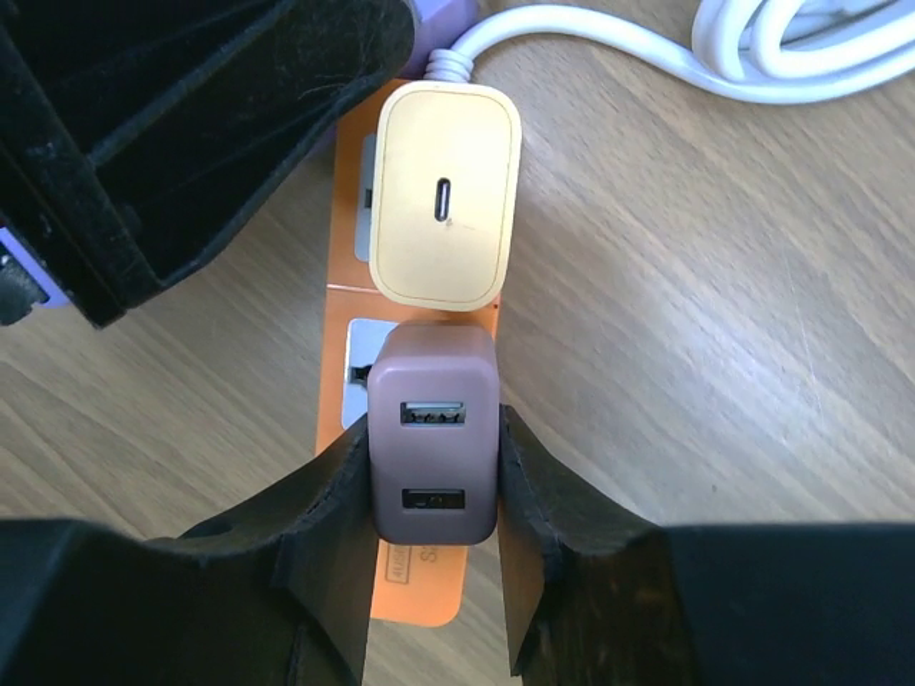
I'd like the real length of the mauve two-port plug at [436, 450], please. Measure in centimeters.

4.9 cm

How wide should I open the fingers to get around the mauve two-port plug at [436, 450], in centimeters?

2.7 cm

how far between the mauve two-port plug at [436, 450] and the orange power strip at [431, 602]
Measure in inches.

2.8 in

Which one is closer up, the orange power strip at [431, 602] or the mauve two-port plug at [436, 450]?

the mauve two-port plug

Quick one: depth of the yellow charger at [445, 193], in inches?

4.3 in

